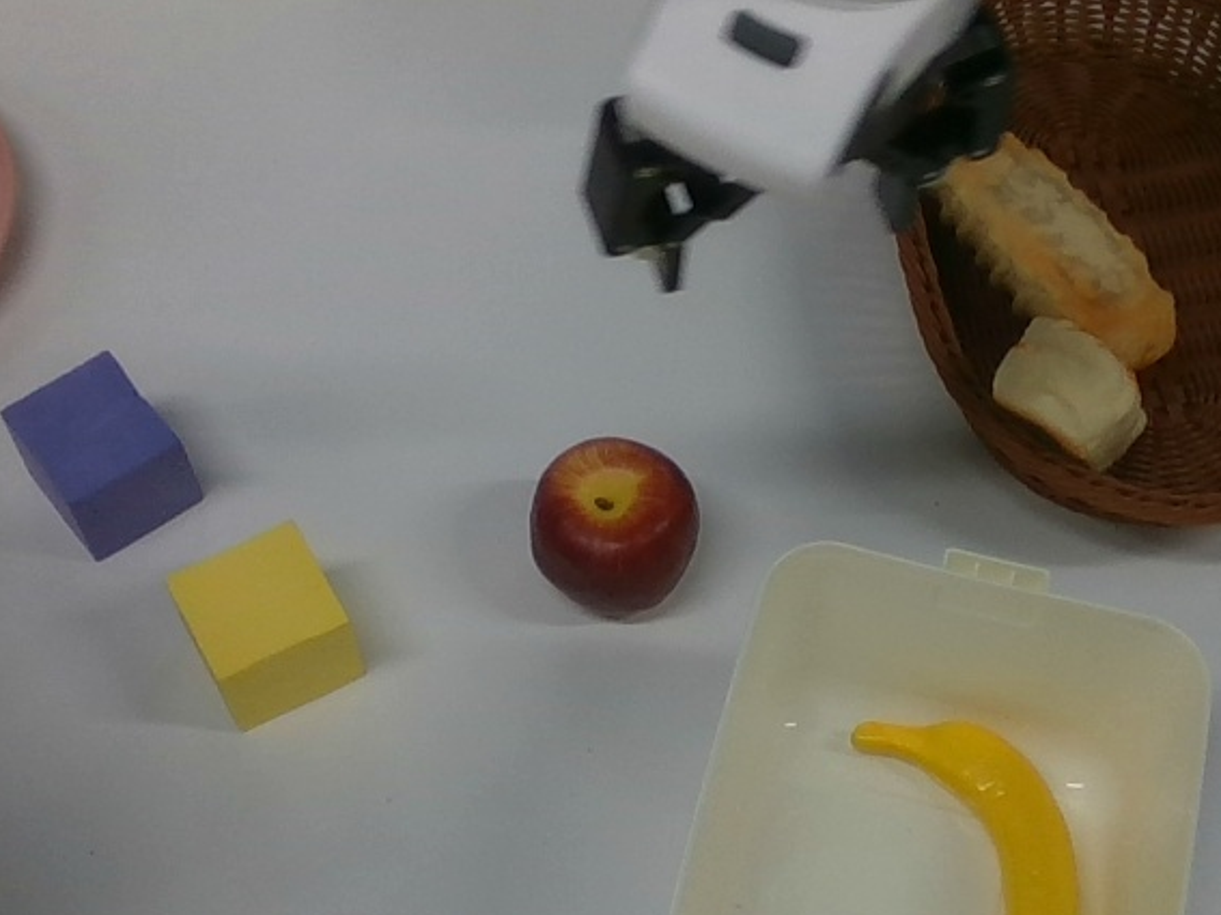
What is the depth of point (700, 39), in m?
0.527
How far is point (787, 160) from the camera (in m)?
0.527
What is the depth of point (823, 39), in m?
0.524
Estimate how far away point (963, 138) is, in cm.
68.9
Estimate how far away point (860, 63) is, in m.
0.525
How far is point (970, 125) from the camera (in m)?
0.675
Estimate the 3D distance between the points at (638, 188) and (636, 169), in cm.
1.4
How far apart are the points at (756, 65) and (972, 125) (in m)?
0.172
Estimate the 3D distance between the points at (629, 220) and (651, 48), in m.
0.135
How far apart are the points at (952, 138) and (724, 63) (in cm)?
18.9
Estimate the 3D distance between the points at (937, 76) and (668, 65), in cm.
15.5
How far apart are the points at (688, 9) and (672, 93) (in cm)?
2.3
